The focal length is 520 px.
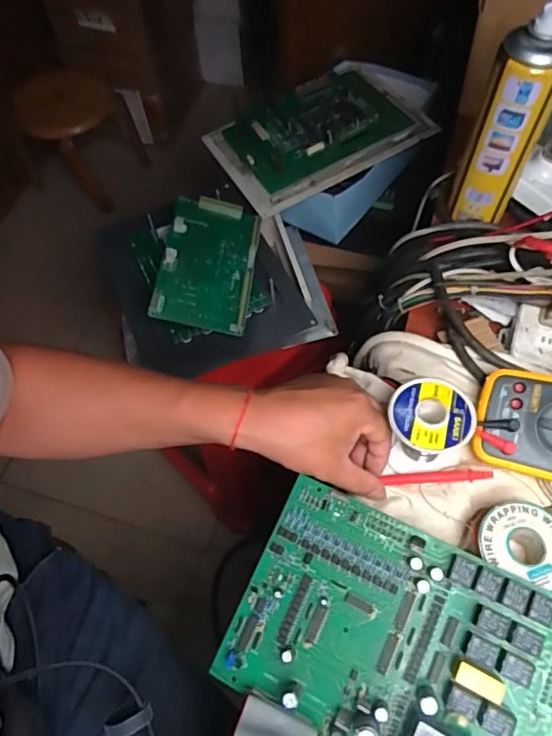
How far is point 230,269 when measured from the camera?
0.69 metres

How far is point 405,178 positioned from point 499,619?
697 mm

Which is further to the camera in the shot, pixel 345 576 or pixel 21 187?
pixel 21 187

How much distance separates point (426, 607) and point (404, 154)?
0.65 m

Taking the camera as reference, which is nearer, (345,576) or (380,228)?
(345,576)

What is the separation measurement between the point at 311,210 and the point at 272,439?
48.1 centimetres

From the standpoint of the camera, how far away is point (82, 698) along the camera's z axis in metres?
0.47

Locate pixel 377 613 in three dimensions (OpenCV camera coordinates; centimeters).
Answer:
(7.3, 17.7, 37.8)

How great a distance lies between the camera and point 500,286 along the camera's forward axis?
1.726 ft

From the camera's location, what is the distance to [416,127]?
30.75 inches

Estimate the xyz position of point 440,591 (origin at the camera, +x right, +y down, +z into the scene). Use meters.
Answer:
(0.117, 0.160, 0.375)

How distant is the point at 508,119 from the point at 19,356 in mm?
475

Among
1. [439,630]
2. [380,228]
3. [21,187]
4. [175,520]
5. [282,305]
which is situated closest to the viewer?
[439,630]

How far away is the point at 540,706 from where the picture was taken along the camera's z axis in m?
0.34

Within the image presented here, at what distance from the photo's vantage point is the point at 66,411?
40.7 centimetres

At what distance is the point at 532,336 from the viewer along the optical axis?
1.655 feet

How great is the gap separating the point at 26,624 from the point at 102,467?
0.69 metres

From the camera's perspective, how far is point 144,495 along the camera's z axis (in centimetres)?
107.6

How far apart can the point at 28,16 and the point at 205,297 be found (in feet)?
3.67

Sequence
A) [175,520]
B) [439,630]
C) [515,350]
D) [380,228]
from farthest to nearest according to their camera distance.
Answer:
[175,520] → [380,228] → [515,350] → [439,630]

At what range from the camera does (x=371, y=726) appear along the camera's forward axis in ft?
1.12

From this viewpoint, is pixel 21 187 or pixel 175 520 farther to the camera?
pixel 21 187

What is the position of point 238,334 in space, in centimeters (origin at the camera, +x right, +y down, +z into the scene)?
(-4.7, -4.2, 65.6)
